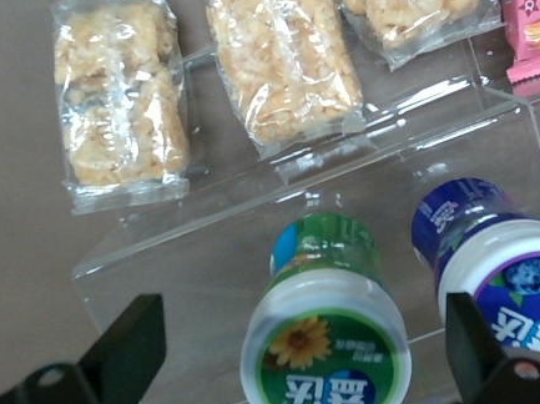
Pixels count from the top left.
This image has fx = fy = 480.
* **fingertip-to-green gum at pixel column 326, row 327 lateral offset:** right by 0.006 metres
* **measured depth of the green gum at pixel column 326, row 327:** 0.149 metres
